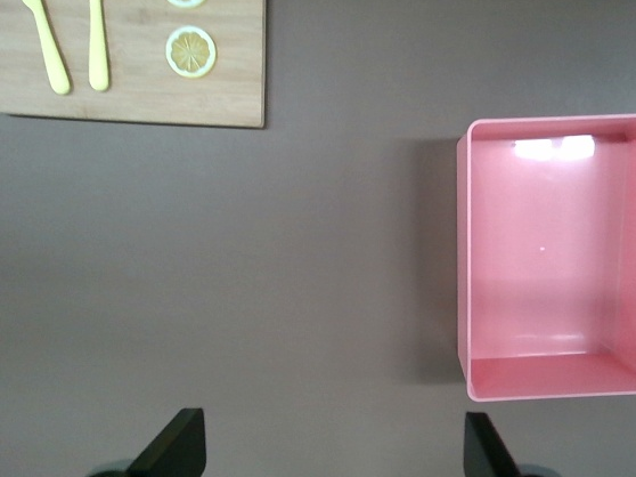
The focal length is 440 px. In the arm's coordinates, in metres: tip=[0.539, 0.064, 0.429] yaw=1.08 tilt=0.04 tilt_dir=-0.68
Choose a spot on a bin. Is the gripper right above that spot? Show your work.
Bin: pixel (462, 258)
Going straight down, the gripper lands at: (358, 256)
Offset right in the picture ≈ 0.128 m
Offset up in the picture ≈ 0.002 m
Picture right, in the arm's axes = (cos(yaw), sin(yaw)) = (cos(1.08), sin(1.08)) = (0.471, 0.882)
Picture up, in the arm's axes = (-sin(yaw), cos(yaw)) = (-0.882, 0.471)
Move = offset right × picture right + offset up × picture up = 0.128 × (0.471, 0.882) + 0.002 × (-0.882, 0.471) = (0.059, 0.114) m
Target = tip + move = (0.539, 0.064) + (0.059, 0.114) = (0.598, 0.178) m
Length of the move = √(0.059² + 0.114²) = 0.128 m
Lined up (within 0.02 m)? 0.128 ≥ 0.02, so no
